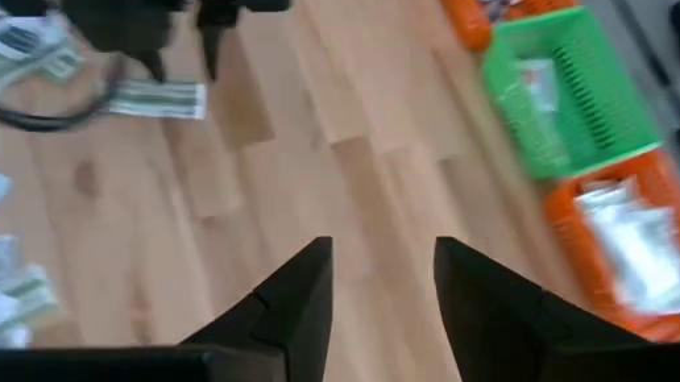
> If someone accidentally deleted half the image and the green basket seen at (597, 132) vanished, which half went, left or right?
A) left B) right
B)
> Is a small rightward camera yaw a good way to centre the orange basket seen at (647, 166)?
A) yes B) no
A)
